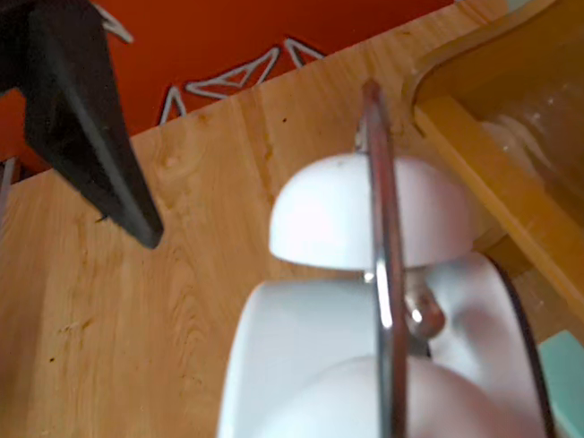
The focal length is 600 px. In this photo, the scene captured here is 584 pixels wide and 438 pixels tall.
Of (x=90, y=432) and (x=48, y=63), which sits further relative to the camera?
(x=90, y=432)

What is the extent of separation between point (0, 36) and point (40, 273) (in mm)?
377

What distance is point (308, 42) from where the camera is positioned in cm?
69.7

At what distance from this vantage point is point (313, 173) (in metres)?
0.10

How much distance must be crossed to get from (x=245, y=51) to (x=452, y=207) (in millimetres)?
629

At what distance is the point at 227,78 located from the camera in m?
0.71

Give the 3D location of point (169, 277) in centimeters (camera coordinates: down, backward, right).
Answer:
(4.3, -50.5, -9.3)

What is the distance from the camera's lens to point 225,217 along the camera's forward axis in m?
0.53

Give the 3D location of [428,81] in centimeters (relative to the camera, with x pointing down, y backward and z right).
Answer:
(-6.0, -27.5, 6.5)

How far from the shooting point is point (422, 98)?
0.909ft

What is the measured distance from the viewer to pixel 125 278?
1.715 ft

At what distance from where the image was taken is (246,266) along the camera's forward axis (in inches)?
19.04

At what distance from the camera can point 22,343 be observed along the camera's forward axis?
1.679ft

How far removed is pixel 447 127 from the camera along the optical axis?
0.26 meters

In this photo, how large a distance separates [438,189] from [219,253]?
424mm

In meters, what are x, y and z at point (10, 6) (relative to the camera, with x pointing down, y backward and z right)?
(-0.063, -0.211, -0.088)

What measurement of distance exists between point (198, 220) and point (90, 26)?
317 mm

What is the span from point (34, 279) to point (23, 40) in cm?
37.2

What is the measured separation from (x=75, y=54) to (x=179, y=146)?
40.3 cm
